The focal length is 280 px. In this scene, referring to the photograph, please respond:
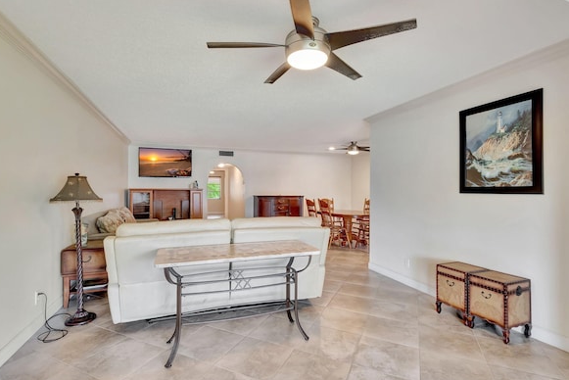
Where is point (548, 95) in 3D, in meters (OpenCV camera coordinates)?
(2.22, -0.79, 2.38)

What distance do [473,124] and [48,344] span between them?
4399mm

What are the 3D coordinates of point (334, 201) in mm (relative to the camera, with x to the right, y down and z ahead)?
(1566, 355, 8851)

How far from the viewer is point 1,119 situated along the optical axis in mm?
2003

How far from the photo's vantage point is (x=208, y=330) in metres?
2.54

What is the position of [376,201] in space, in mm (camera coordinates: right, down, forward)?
(1455, 179, 4461)

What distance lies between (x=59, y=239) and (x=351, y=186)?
7669 millimetres

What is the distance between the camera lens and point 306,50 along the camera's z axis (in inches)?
73.4

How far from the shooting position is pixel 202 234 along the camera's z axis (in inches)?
102

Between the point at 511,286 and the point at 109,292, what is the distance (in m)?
3.43

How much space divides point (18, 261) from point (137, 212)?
16.5 ft

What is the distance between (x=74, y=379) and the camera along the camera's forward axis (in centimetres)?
186

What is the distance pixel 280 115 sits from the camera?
4.34 m

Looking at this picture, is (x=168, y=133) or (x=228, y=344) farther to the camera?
(x=168, y=133)

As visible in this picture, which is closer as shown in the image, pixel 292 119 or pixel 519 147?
pixel 519 147

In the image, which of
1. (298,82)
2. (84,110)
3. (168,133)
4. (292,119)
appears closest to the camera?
(298,82)

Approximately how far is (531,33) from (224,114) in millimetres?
3513

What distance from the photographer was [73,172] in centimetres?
328

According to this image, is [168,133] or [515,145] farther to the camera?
[168,133]

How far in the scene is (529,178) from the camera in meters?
2.49

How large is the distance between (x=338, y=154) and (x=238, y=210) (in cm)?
365

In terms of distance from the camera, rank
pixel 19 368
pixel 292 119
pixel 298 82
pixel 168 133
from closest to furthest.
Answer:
pixel 19 368
pixel 298 82
pixel 292 119
pixel 168 133

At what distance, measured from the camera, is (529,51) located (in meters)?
2.33
